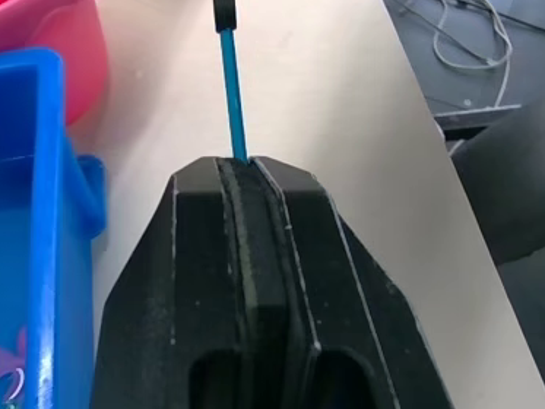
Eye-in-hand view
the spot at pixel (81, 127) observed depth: 11 inches.
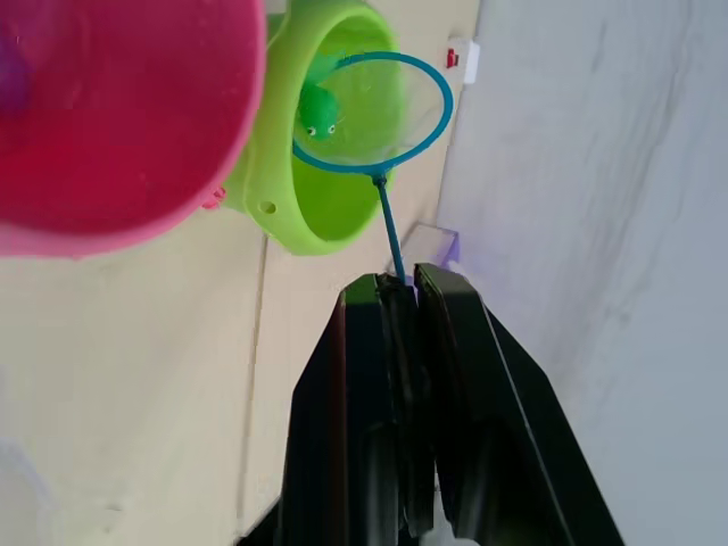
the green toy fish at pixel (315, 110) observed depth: 7 inches.
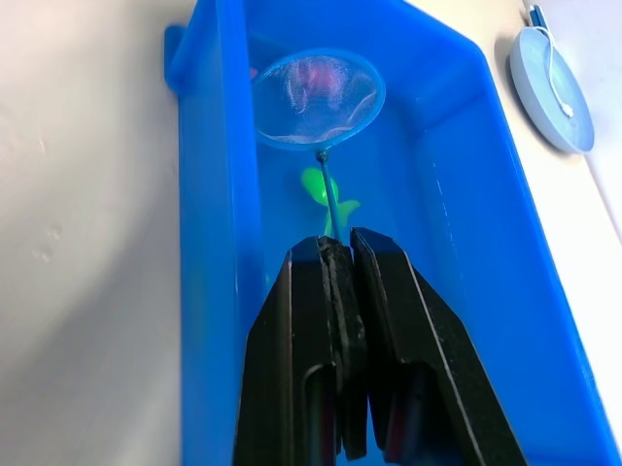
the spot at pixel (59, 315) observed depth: 6 inches.
